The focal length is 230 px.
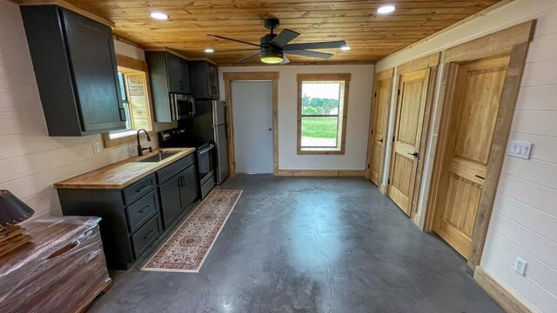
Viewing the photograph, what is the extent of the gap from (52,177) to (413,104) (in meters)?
4.12

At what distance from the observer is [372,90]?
471cm

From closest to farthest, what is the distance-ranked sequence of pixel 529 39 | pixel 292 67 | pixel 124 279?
pixel 529 39 < pixel 124 279 < pixel 292 67

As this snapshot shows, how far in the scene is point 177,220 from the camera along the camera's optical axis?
316 centimetres

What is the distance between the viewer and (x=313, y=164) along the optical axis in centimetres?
511

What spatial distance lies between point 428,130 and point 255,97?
329 cm

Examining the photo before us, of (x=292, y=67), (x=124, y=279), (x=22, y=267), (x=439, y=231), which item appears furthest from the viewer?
(x=292, y=67)

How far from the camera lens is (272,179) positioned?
4969mm

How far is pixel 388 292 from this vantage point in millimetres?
1982

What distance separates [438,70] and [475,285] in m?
2.21

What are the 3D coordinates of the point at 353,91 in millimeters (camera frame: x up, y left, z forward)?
(1317, -1529, 4719)

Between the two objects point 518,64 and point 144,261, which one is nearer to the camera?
point 518,64

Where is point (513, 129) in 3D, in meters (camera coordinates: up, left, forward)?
(0.20, -1.79, 1.77)

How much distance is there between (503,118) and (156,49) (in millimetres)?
4026

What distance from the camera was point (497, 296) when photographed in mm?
1888

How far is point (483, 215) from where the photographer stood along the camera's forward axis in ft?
6.64

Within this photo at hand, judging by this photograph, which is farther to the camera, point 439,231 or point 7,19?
point 439,231

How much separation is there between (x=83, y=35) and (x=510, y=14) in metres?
3.52

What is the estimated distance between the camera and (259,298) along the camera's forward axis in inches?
75.9

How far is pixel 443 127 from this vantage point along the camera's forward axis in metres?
2.59

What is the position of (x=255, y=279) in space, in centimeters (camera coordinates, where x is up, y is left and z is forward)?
(-114, 21, 214)

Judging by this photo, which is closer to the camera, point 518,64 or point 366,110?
point 518,64

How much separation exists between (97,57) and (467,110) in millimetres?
3696
